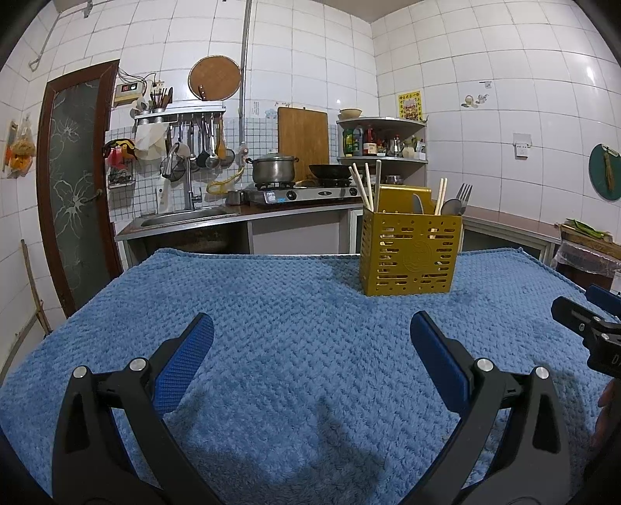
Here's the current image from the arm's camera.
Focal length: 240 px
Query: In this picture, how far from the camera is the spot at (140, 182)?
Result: 118.7 centimeters
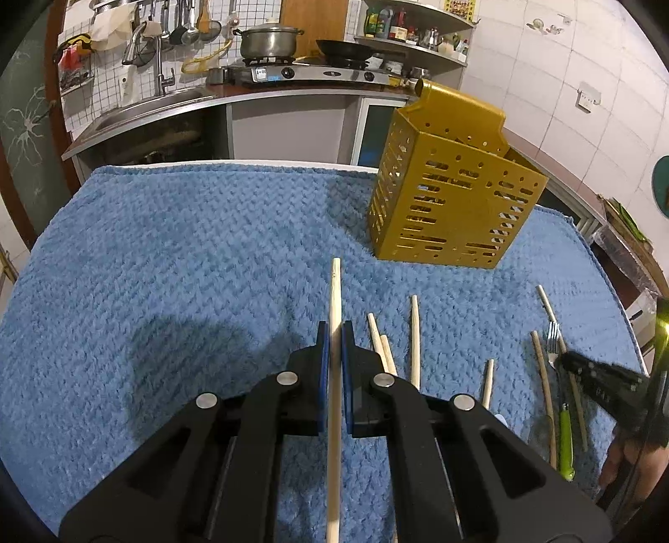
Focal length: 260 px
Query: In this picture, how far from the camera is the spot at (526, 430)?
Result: 13.9 centimeters
